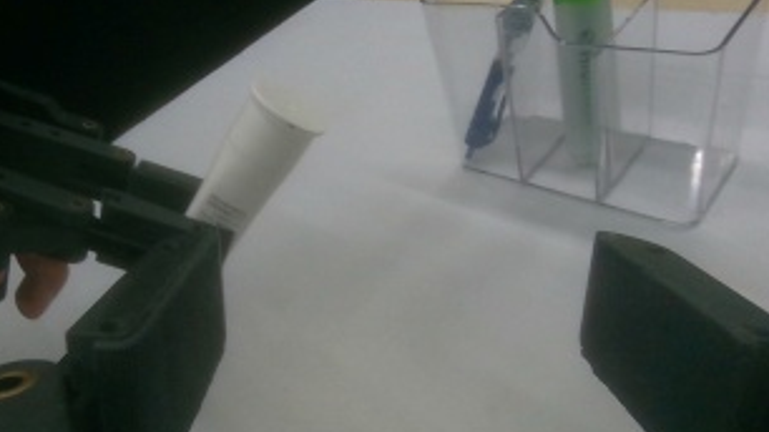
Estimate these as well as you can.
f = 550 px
Q: What's the minimum gripper opening that fits around the white tube located at (277, 124)? Report lengths in centimetres. Answer in a sentence.
A: Measured across, the white tube located at (277, 124) comes to 2.2 cm.
Q: How far from the camera would you say the organizer located at (669, 71) is? Report lengths in centimetres. Answer in a sentence.
A: Looking through the camera, the organizer located at (669, 71) is about 19.5 cm away.
Q: From where this photo was taken, how far away is the white tube located at (277, 124)? Report lengths in centimetres. Answer in a sentence.
A: From where the picture was taken, the white tube located at (277, 124) is about 16.3 cm away.
